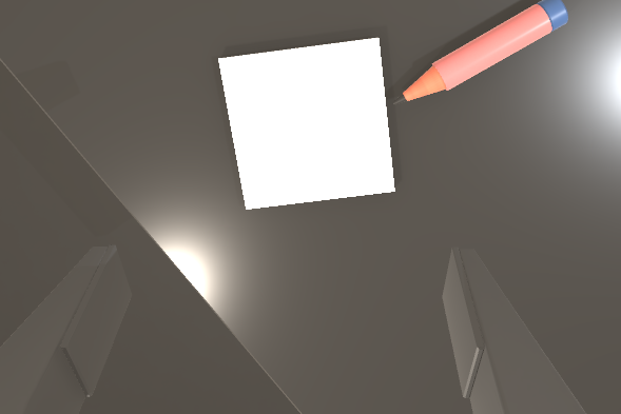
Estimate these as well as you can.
Question: Distance between end-effector fingertips and the marker at 489,48 (metres)?
Answer: 0.215 m

Question: Are my fingertips within 0.4 m of the spot at 166,3?
Answer: yep

Question: What's the approach distance from the fingertips to the tile at 309,122 (metres)?
Answer: 0.184 m

Question: Quick one: lateral offset from the jaws to the spot at 45,95 (metres)?
Answer: left 0.162 m

